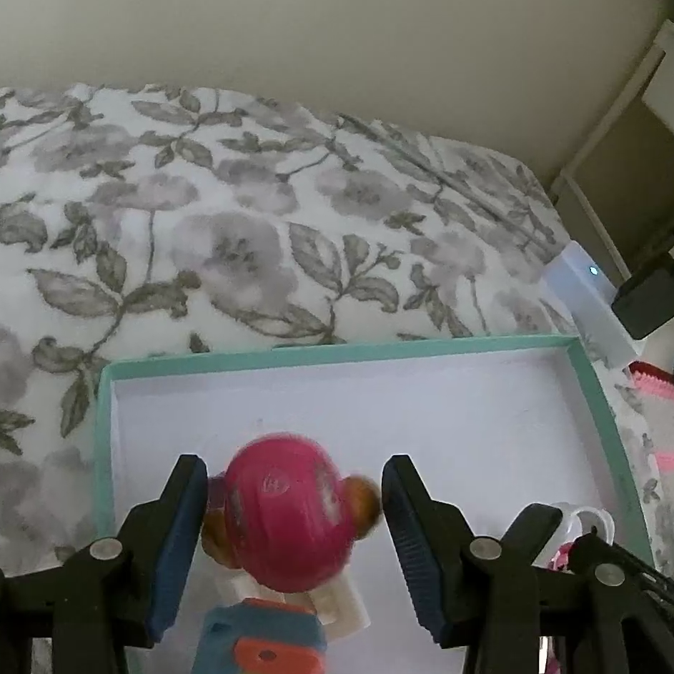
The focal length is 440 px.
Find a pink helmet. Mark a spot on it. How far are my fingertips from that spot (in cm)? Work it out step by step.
Where the fingertips would meet: at (290, 469), depth ≈ 13.1 cm
Pink helmet: at (291, 525), depth ≈ 9.1 cm
Ahead = object depth - fingertip depth = 9.1 - 13.1 = -4.0 cm
Right of the fingertips ≈ 0.0 cm
Down from the fingertips ≈ 0.3 cm
Distance = sqrt(ahead^2 + right^2 + down^2) = sqrt((-4.0)^2 + 0.0^2 + 0.3^2) = 4.0 cm
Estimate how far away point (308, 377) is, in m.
0.215
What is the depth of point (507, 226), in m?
0.352
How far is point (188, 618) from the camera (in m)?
0.154
